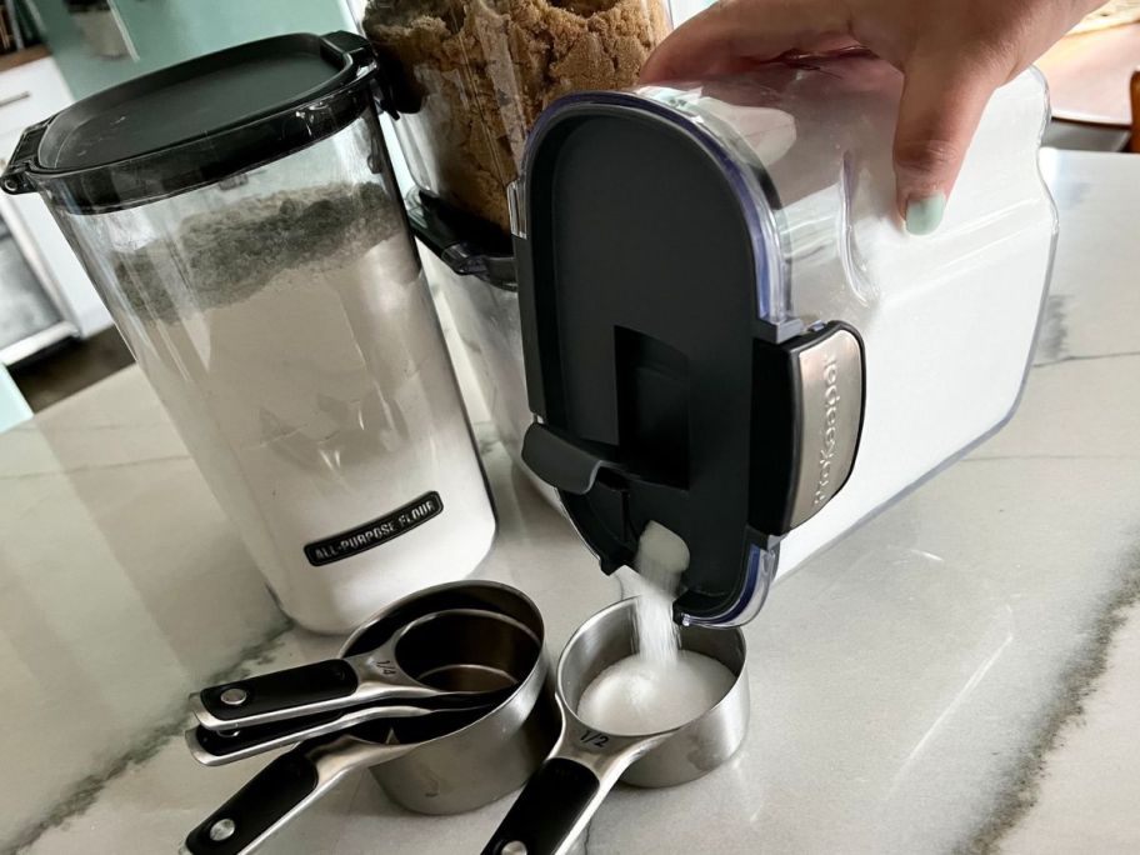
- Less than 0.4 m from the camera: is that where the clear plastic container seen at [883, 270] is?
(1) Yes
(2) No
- 2
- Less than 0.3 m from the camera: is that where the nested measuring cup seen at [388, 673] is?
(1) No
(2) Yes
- 1
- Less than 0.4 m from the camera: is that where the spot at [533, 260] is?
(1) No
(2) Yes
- 1
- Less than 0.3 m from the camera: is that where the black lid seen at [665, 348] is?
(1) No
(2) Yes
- 1
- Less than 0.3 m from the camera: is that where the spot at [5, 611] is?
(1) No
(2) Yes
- 1
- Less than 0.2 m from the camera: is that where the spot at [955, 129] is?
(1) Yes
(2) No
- 2
